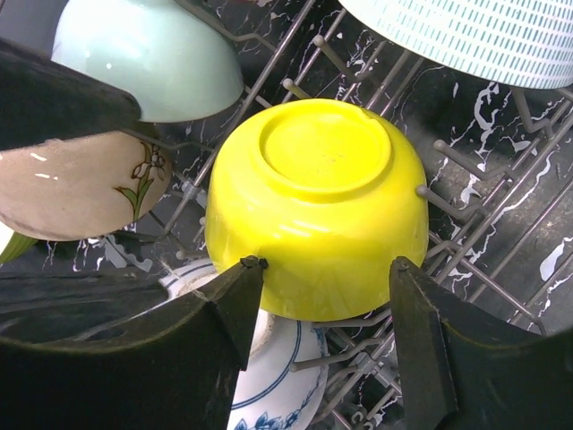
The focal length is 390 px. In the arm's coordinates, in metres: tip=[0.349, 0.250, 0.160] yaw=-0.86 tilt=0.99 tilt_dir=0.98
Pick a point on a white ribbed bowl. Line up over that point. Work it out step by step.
White ribbed bowl: at (515, 42)
Where the gripper would land: (323, 264)
Offset right in the picture ~ 0.070 m
Offset up in the picture ~ 0.074 m
Picture right, in the arm's axes = (cos(yaw), sin(yaw)) = (cos(-0.86), sin(-0.86)) = (0.652, -0.758)
Picture up, in the arm's axes = (-sin(yaw), cos(yaw)) = (0.758, 0.652)
Move = offset right * picture right + offset up * picture up = 0.070 * (0.652, -0.758) + 0.074 * (0.758, 0.652) = (0.102, -0.005) m
Goal = tip + move = (0.349, 0.250) + (0.102, -0.005) = (0.451, 0.245) m
Distance to move = sqrt(0.102**2 + (-0.005)**2) = 0.102 m
Already lined up (within 0.02 m)? 0.102 >= 0.02, so no
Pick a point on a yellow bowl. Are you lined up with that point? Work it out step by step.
Yellow bowl: at (318, 208)
Where the gripper would land: (323, 264)
Offset right in the picture ~ -0.001 m
Offset up in the picture ~ 0.022 m
Picture right, in the arm's axes = (cos(yaw), sin(yaw)) = (cos(-0.86), sin(-0.86)) = (0.652, -0.758)
Picture up, in the arm's axes = (-sin(yaw), cos(yaw)) = (0.758, 0.652)
Move = offset right * picture right + offset up * picture up = -0.001 * (0.652, -0.758) + 0.022 * (0.758, 0.652) = (0.016, 0.015) m
Goal = tip + move = (0.349, 0.250) + (0.016, 0.015) = (0.365, 0.265) m
Distance to move = sqrt(0.016**2 + 0.015**2) = 0.022 m
Lined up (within 0.02 m)? 0.022 >= 0.02, so no
